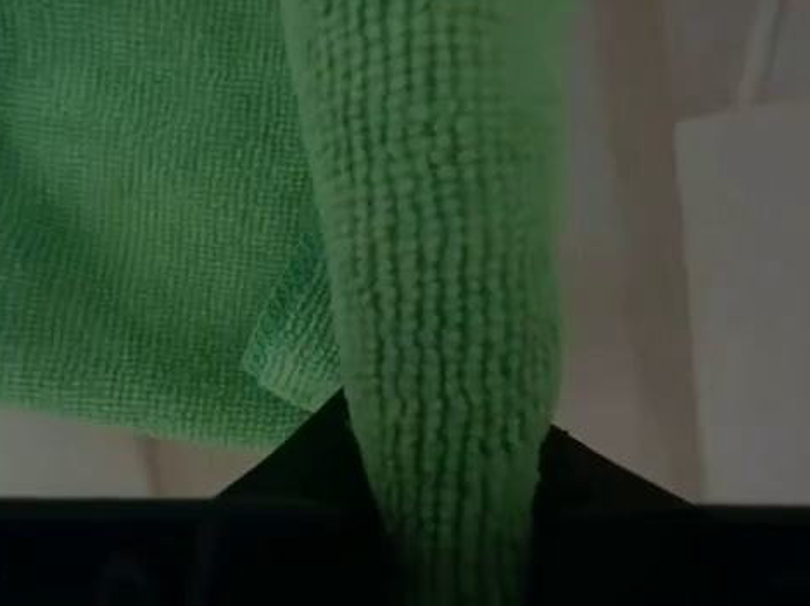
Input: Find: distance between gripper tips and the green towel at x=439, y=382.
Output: 1.8 in
